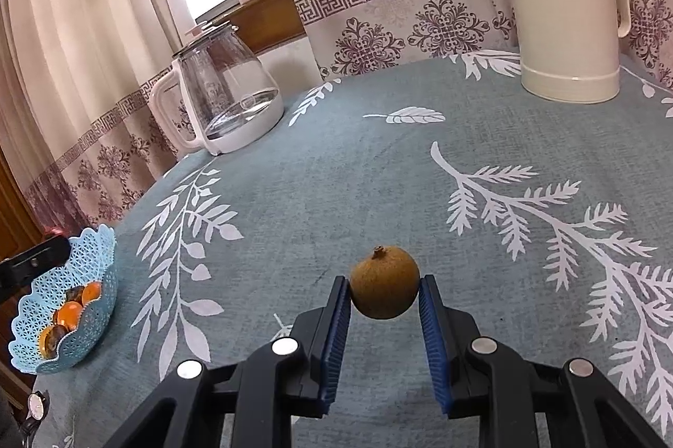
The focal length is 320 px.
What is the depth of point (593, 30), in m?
0.239
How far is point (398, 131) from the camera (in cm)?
32.4
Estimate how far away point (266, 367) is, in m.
0.066
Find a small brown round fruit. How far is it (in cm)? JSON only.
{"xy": [385, 279], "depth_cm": 11.5}
